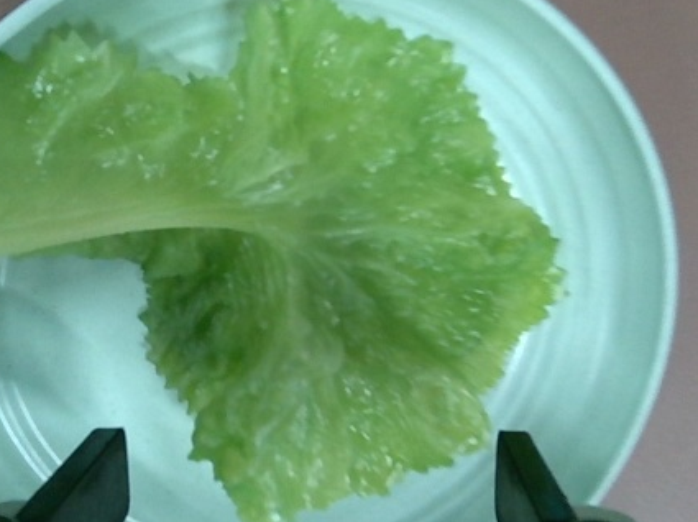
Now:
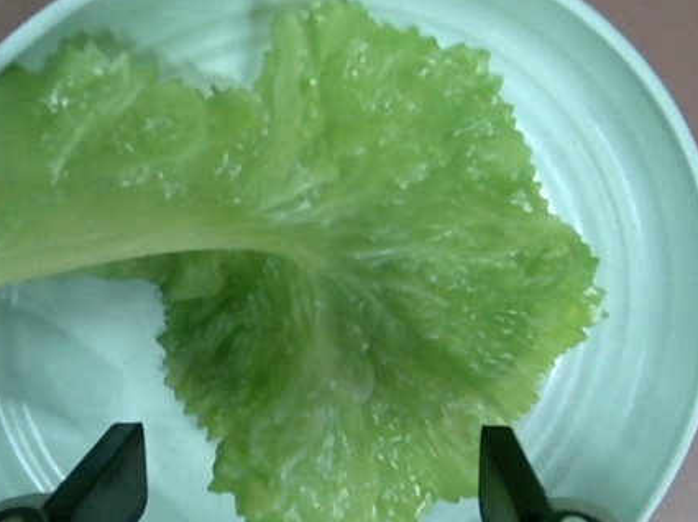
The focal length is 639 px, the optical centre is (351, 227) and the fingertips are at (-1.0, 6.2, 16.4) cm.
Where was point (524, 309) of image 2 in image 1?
[490, 288]
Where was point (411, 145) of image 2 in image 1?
[379, 131]
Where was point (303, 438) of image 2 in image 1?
[277, 407]
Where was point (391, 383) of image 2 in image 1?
[362, 357]
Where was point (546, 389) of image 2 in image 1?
[511, 365]
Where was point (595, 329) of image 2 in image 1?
[557, 307]
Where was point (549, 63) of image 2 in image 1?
[510, 54]
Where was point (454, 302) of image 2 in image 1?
[421, 281]
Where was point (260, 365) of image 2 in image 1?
[237, 340]
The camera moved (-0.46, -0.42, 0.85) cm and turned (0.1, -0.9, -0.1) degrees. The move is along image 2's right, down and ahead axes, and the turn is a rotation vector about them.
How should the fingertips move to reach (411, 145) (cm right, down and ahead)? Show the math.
Same point in image 1: (379, 131)
Lens distortion: small
Without the rotation = (379, 131) rotated by (-0.1, 0.9, 0.1) degrees = (389, 132)
Parallax in x = 389 - 411 = -22 px
Pixels from centre = 389 - 351 = 38 px
Depth = (focal length × move right - pixels from centre × move ahead) / parallax = (639 × (-0.46) - 38 × 0.85) / (-22) = (-293.94 - 32.3) / (-22) = -326.24 / (-22) = 14.8 cm
Right of the camera = (x - centre x) × depth / focal length = (411 - 351) × 14.8 / 639 = 1.4 cm
Down from the camera = (y - centre y) × depth / focal length = (145 - 227) × 14.8 / 639 = -1.9 cm
Offset = (right, down, depth) - fingertips = (1.4, -1.9, 14.8) - (-1.0, 6.2, 16.4) = (2.4, -8.1, -1.6) cm
Between the fingers? no
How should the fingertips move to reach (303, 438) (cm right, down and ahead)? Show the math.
Same point in image 1: (277, 407)
Lens distortion: small
Without the rotation = (277, 407) rotated by (-0.1, 0.9, 0.1) degrees = (287, 408)
Parallax in y = 408 - 438 = -30 px
Pixels from centre = 408 - 227 = 181 px
Depth = (focal length × move down - pixels from centre × move ahead) / parallax = (639 × (-0.42) - 181 × 0.85) / (-30) = (-268.38 - 153.85) / (-30) = -422.23 / (-30) = 14.1 cm
Right of the camera = (x - centre x) × depth / focal length = (303 - 351) × 14.1 / 639 = -1.1 cm
Down from the camera = (y - centre y) × depth / focal length = (438 - 227) × 14.1 / 639 = 4.7 cm
Offset = (right, down, depth) - fingertips = (-1.1, 4.7, 14.1) - (-1.0, 6.2, 16.4) = (-0.1, -1.5, -2.3) cm
Between the fingers? maybe
